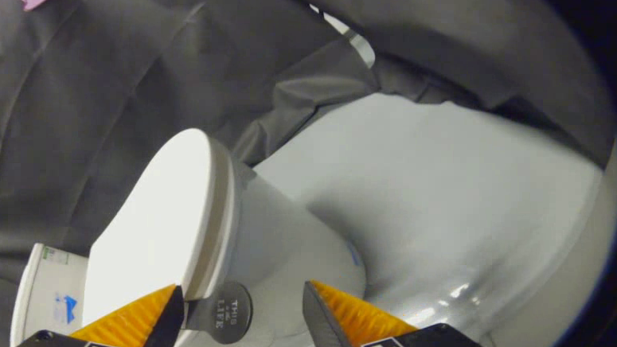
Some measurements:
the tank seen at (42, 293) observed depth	23 centimetres
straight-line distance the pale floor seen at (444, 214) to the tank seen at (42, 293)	84 centimetres
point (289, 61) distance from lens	84 centimetres
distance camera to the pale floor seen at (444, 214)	46 centimetres
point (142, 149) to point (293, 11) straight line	79 centimetres
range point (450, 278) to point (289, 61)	87 centimetres
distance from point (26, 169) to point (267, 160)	102 centimetres
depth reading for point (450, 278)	38 centimetres
